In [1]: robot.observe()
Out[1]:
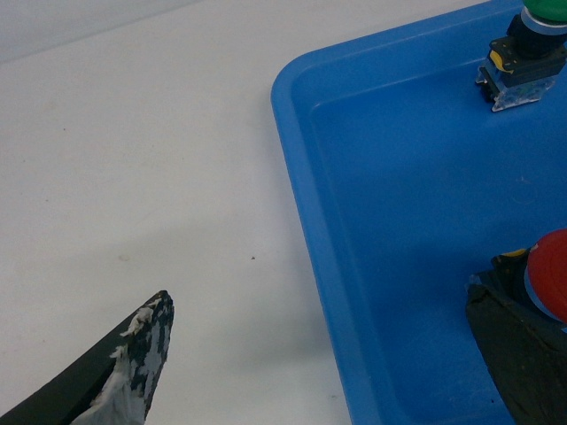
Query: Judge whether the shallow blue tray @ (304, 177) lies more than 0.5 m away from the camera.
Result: No
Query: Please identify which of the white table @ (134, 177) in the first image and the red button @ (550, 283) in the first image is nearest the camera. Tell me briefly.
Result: Looks like the red button.
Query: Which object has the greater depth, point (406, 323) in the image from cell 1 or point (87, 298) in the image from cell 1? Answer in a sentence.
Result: It would be point (87, 298) in the image from cell 1.
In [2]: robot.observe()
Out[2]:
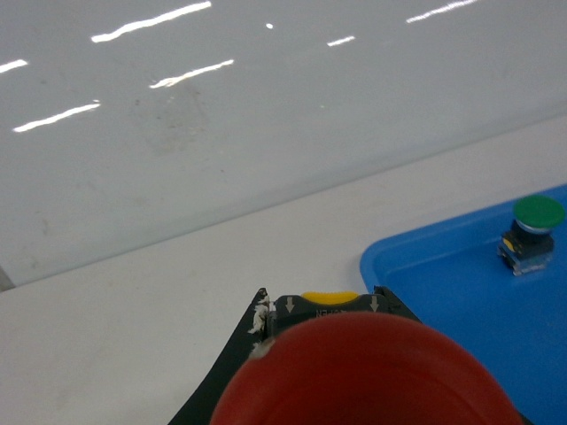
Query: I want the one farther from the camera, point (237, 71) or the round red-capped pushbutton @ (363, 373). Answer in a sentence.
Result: The farther one is point (237, 71).
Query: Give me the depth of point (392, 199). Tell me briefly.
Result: 0.466 m, roughly.
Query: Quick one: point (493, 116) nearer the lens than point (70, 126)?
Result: No
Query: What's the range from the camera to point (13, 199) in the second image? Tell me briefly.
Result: Around 0.474 m.
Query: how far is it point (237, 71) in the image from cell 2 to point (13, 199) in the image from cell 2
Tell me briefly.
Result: Estimated: 0.344 m.
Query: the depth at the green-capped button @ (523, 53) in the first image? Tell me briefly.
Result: About 0.202 m.
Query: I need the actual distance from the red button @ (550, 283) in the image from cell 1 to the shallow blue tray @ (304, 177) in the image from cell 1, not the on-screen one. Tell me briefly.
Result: 0.129 m or so.
